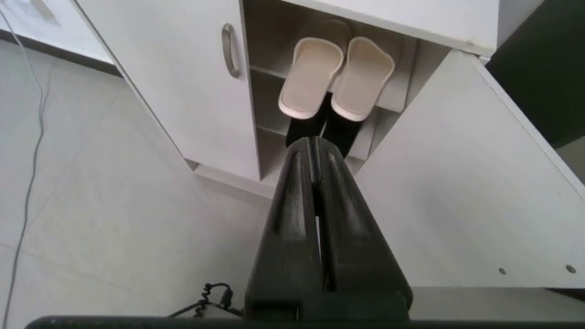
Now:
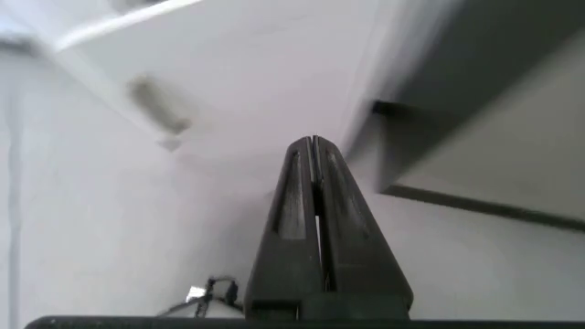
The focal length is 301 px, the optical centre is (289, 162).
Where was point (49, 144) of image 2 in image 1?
[61, 159]
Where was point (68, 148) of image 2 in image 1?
[79, 164]
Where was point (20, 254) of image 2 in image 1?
[18, 267]
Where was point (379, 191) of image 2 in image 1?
hidden
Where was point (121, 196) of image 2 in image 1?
[128, 213]
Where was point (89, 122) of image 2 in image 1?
[103, 140]
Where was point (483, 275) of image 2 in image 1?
[469, 306]
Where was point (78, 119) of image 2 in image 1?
[92, 137]
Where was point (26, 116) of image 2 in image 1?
[40, 131]
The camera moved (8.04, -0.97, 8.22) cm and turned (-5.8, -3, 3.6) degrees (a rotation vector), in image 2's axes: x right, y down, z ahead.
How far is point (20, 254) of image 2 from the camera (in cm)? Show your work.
Match in image 1: (18, 267)
Lens distortion: small
Corrected for the turn = (18, 267) rotated by (5.8, 3, -3.6) degrees = (59, 245)
Disparity in x = 59 - 20 = 39 px
Pixels from centre = 59 - 289 = -230 px
Depth = (focal length * move right - pixels from centre * move ahead) / disparity = (301 * 8.04 - (-230) * 8.22) / 39 = (2420.04 - (-1890.6)) / 39 = 4310.64 / 39 = 110.5 cm
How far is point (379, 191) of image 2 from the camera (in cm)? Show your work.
Match in image 1: hidden, so can't triangulate
Depth ~ 101.2 cm
